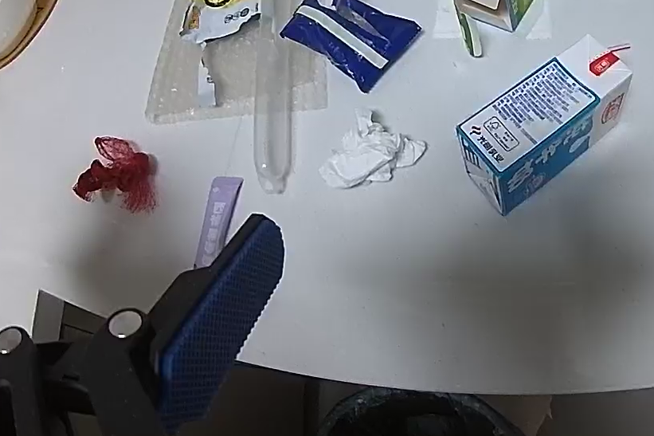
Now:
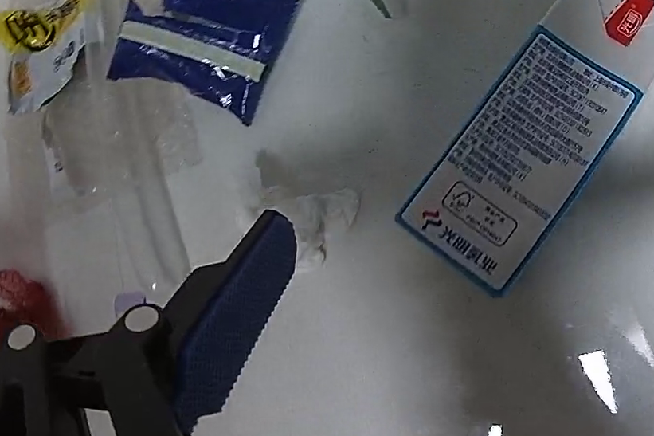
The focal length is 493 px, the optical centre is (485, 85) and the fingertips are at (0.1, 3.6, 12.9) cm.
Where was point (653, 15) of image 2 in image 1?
[616, 65]
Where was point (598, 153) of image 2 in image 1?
[570, 120]
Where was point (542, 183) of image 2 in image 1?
[536, 128]
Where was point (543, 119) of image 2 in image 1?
[545, 99]
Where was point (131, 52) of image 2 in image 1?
[301, 24]
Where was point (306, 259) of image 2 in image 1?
[379, 173]
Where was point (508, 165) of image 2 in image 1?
[522, 116]
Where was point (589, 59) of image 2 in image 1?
[577, 79]
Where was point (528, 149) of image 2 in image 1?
[533, 111]
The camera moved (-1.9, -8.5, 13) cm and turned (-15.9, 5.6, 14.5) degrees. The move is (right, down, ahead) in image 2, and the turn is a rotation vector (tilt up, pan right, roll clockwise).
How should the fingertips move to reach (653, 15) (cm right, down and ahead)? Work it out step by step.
Match in image 1: (616, 65)
Lens distortion: small
With the camera's turn undone = (616, 65) rotated by (15.9, -5.6, -14.5) degrees = (545, -102)
Disparity in y = -102 - 15 = -117 px
Pixels from centre = -102 - 85 = -187 px
Depth = (focal length * move down - pixels from centre * move ahead) / disparity = (493 * (-8.5) - (-187) * 13) / (-117) = (-4190.5 - (-2431)) / (-117) = -1759.5 / (-117) = 15.0 cm
Right of the camera: about 5.4 cm
Down from the camera: about -2.2 cm
Offset = (right, down, depth) - fingertips = (5.4, -2.2, 15.0) - (0.1, 3.6, 12.9) = (5.3, -5.8, 2.1) cm
Between the fingers? no
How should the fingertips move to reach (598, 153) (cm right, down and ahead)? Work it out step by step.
Match in image 1: (570, 120)
Lens distortion: small
With the camera's turn undone = (570, 120) rotated by (15.9, -5.6, -14.5) degrees = (511, -33)
Disparity in y = -33 - 153 = -186 px
Pixels from centre = -33 - 85 = -118 px
Depth = (focal length * move down - pixels from centre * move ahead) / disparity = (493 * (-8.5) - (-118) * 13) / (-186) = (-4190.5 - (-1534)) / (-186) = -2656.5 / (-186) = 14.3 cm
Right of the camera = (x - centre x) * depth / focal length = (598 - 485) * 14.3 / 493 = 3.3 cm
Down from the camera = (y - centre y) * depth / focal length = (153 - 85) * 14.3 / 493 = 2.0 cm
Offset = (right, down, depth) - fingertips = (3.3, 2.0, 14.3) - (0.1, 3.6, 12.9) = (3.2, -1.6, 1.4) cm
Between the fingers? no
